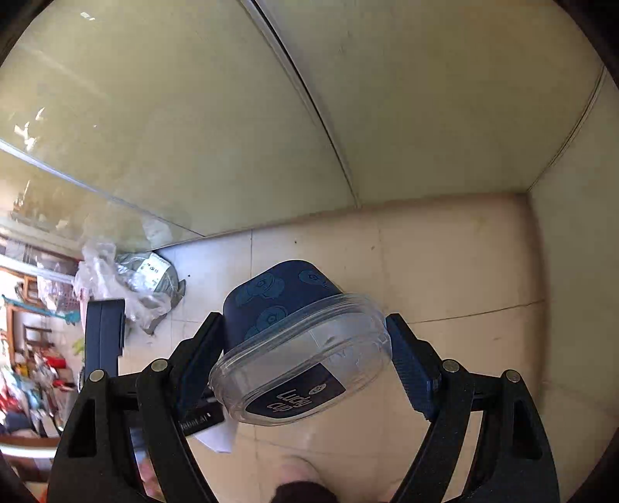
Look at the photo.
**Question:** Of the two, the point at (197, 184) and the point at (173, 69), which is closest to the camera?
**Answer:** The point at (173, 69) is closer to the camera.

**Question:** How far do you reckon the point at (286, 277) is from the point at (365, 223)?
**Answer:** My estimate is 13.0 in.

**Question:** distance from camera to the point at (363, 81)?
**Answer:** Looks like 5.6 in.

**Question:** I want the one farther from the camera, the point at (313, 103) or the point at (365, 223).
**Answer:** The point at (365, 223), by depth.

